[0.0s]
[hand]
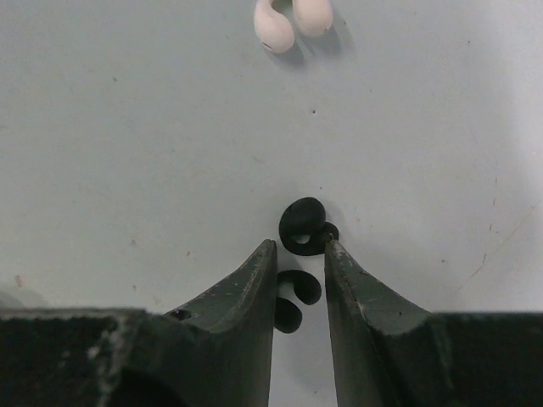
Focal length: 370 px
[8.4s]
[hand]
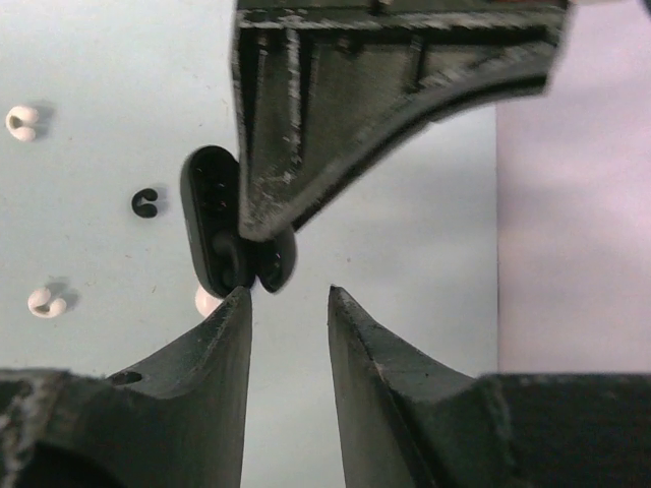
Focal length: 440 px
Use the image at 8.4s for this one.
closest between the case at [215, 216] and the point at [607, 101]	case at [215, 216]
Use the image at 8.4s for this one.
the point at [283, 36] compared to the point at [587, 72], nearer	point at [283, 36]
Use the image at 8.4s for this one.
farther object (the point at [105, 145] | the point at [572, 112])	point at [572, 112]
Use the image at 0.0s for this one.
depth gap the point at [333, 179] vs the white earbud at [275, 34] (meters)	0.032
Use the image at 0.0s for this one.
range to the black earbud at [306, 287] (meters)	0.159
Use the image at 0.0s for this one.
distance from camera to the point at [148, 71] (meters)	0.121
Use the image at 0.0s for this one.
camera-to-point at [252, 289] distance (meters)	0.093
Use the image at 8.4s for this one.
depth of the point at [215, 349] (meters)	0.089
